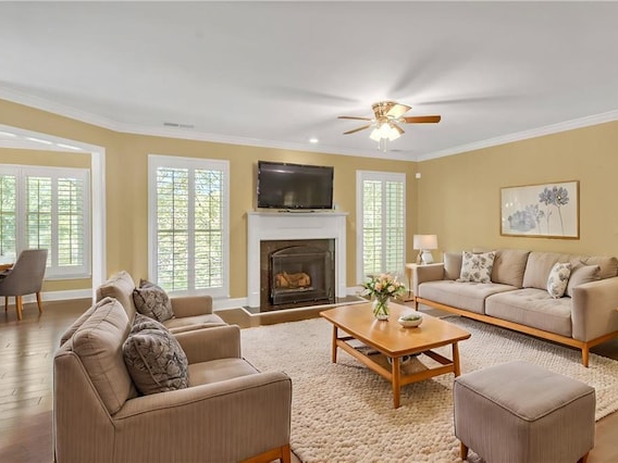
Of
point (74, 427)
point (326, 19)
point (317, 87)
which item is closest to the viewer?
point (74, 427)

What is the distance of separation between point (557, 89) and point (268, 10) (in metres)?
2.94

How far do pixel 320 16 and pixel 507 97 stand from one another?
7.90ft

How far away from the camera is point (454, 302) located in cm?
464

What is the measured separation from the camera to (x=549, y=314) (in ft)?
11.6

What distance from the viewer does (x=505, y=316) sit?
3.96 metres

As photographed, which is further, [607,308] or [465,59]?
[607,308]

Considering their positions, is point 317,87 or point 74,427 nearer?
point 74,427

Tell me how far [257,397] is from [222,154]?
14.1ft

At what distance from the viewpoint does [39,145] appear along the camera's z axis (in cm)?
578

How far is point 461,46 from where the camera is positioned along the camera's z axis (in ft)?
8.31

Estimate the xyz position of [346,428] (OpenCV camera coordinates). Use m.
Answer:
(0.25, 1.33, 2.35)

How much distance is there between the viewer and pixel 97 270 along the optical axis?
454 centimetres

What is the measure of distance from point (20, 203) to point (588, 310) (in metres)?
7.84

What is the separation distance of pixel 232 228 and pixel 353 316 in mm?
2723

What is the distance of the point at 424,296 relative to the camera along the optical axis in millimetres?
5133

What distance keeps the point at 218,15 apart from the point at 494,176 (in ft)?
15.7

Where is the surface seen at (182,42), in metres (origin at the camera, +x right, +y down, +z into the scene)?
(-0.92, -1.38, 2.55)

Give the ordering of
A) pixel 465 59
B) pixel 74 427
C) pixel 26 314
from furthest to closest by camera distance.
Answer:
pixel 26 314
pixel 465 59
pixel 74 427

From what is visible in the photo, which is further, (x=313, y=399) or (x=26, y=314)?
(x=26, y=314)

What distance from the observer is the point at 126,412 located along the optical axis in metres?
1.54

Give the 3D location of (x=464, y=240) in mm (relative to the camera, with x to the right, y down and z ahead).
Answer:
(2671, 158, 6028)

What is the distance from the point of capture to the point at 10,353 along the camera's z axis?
11.9 feet
